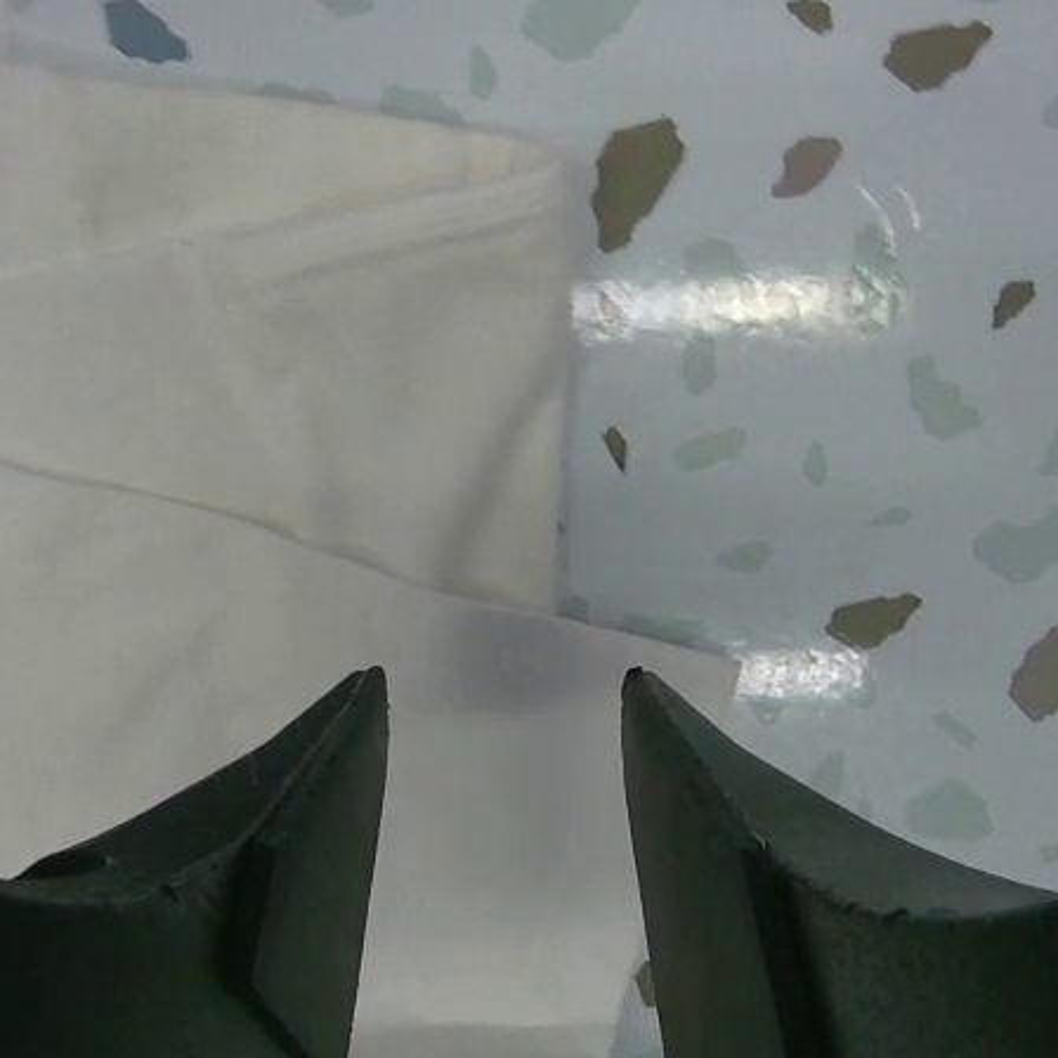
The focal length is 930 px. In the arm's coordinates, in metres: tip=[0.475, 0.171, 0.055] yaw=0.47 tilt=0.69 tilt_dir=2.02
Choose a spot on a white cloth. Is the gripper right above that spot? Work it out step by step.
White cloth: at (83, 341)
Going straight down, the gripper lands at: (500, 630)
Offset right in the picture ≈ -0.078 m
Offset up in the picture ≈ 0.058 m
Picture right, in the arm's axes = (cos(yaw), sin(yaw)) = (cos(0.47), sin(0.47)) = (0.892, 0.453)
Picture up, in the arm's axes = (-sin(yaw), cos(yaw)) = (-0.453, 0.892)
Move = offset right * picture right + offset up * picture up = -0.078 * (0.892, 0.453) + 0.058 * (-0.453, 0.892) = (-0.096, 0.016) m
Goal = tip + move = (0.475, 0.171) + (-0.096, 0.016) = (0.379, 0.187) m
Length of the move = sqrt((-0.096)^2 + 0.016^2) = 0.097 m
Lined up (within 0.02 m)? 0.097 >= 0.02, so no
